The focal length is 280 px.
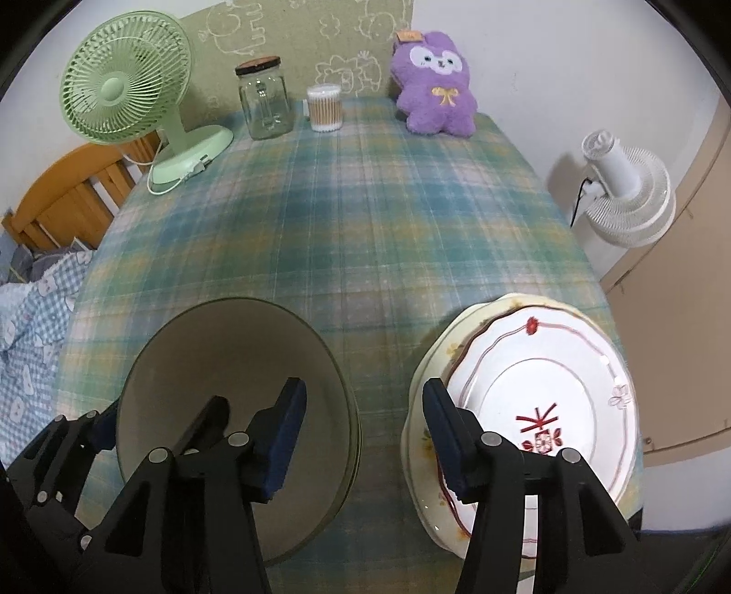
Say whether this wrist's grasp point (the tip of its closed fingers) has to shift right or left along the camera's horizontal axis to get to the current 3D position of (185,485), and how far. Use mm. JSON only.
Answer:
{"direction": "left", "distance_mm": 54}

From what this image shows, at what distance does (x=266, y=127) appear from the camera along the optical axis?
36.1cm

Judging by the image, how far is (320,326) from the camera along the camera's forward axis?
23.1cm

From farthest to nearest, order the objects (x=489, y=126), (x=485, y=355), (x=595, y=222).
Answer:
(x=595, y=222), (x=489, y=126), (x=485, y=355)

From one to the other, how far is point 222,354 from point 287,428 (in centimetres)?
8.0

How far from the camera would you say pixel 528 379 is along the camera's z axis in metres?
0.179

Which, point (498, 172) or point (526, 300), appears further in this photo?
point (498, 172)

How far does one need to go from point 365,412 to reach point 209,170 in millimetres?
414

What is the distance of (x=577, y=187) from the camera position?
60.9 centimetres

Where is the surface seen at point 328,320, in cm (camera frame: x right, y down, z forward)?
(-2.9, 0.6, 23.3)

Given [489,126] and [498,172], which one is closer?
[498,172]

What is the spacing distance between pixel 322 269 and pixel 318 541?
0.757 ft

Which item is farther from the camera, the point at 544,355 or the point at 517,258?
the point at 517,258

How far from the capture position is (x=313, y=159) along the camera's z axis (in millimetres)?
346

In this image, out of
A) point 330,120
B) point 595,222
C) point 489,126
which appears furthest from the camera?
point 595,222

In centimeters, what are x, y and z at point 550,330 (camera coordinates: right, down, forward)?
(13.9, 1.3, 17.6)

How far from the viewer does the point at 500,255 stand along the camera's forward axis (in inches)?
10.44

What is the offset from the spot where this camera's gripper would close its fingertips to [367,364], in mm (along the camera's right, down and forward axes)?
(2, 3, 86)

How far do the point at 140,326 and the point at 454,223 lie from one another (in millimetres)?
360

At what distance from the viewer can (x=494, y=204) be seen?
0.993 feet

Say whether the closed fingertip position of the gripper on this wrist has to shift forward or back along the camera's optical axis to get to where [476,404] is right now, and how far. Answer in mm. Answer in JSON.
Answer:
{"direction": "forward", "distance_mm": 35}

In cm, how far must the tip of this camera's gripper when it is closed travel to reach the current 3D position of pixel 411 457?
5.7

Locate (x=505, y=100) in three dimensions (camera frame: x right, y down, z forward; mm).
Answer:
(308, -461, 421)

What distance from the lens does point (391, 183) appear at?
0.317m

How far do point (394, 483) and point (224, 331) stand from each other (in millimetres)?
152

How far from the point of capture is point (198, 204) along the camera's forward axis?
314 mm

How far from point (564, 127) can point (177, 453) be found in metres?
0.849
